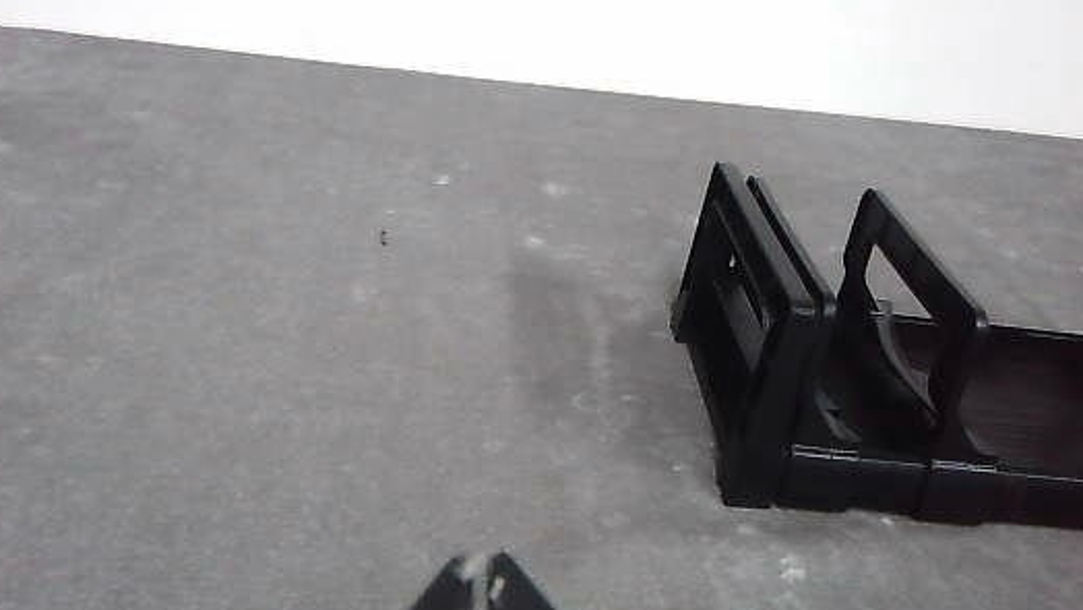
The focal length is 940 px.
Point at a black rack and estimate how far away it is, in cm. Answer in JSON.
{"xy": [949, 416], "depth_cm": 32.2}
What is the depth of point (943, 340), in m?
0.315
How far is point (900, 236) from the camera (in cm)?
34.9
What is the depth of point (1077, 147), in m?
0.729
